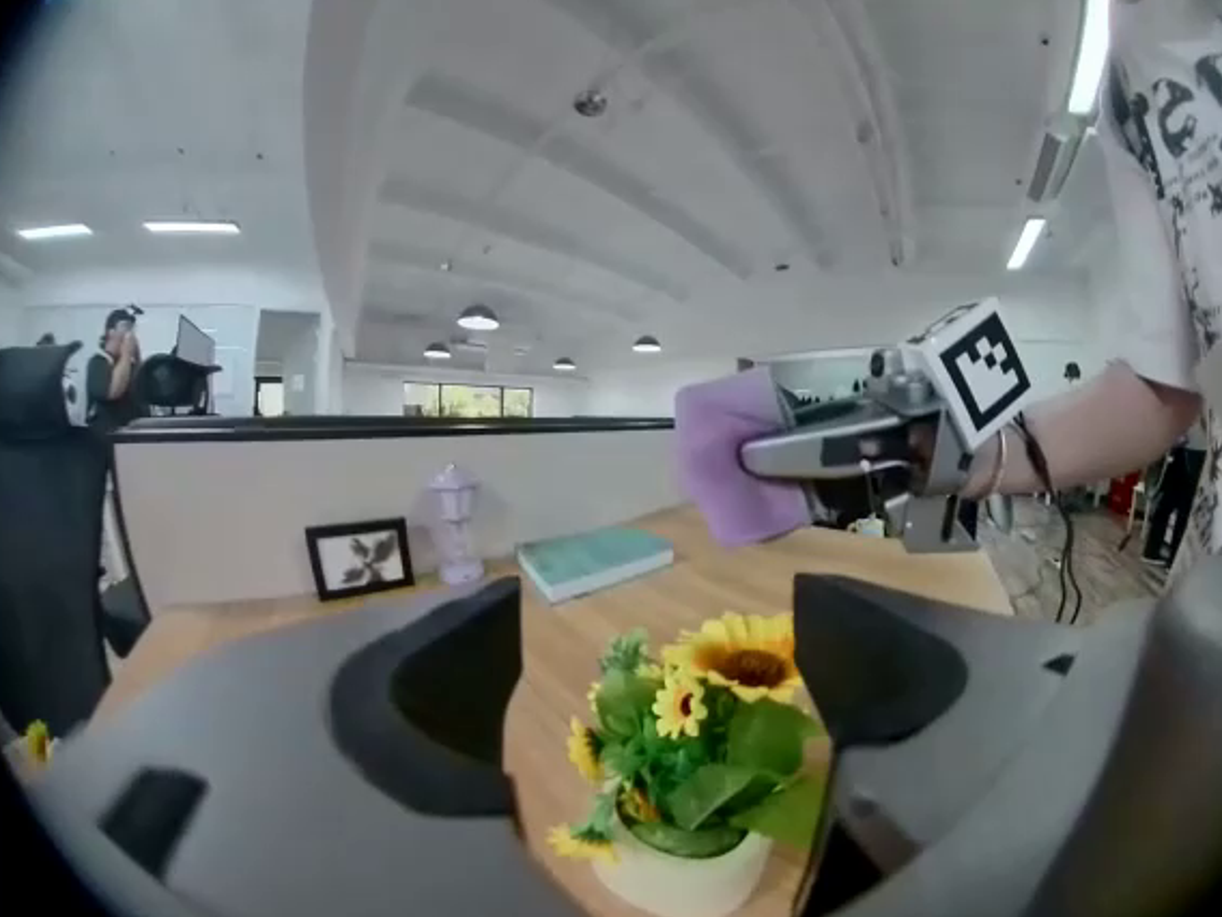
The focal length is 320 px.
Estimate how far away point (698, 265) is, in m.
4.997
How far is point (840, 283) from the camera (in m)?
4.704
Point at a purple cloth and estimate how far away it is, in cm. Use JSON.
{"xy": [726, 412], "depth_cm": 22.1}
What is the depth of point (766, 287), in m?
5.370
